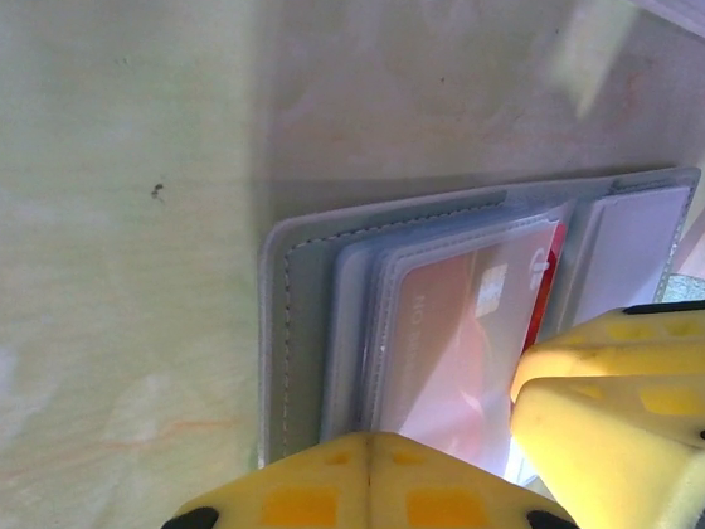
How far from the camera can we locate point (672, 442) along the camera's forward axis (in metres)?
0.081

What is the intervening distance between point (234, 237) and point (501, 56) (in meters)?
0.061

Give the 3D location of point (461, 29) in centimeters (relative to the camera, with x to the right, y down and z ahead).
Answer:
(1.9, -4.0, 8.5)

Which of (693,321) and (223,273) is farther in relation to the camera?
(693,321)

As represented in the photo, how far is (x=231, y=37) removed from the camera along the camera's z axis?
0.063 metres

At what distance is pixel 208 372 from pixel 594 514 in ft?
0.260

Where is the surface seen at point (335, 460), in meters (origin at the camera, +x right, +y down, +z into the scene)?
(-0.003, 0.031, 0.078)

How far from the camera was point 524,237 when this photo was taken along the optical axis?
0.102m

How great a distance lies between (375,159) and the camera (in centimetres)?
8.4

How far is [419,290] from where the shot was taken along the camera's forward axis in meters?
0.087

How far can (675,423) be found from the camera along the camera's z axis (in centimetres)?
8.5

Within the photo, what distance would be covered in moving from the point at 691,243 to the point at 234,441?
0.650 ft

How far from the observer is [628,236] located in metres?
0.136

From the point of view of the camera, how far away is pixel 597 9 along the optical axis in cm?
10.5

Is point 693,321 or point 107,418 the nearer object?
point 107,418

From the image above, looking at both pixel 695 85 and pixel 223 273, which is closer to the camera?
pixel 223 273

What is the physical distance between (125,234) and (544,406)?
88 millimetres
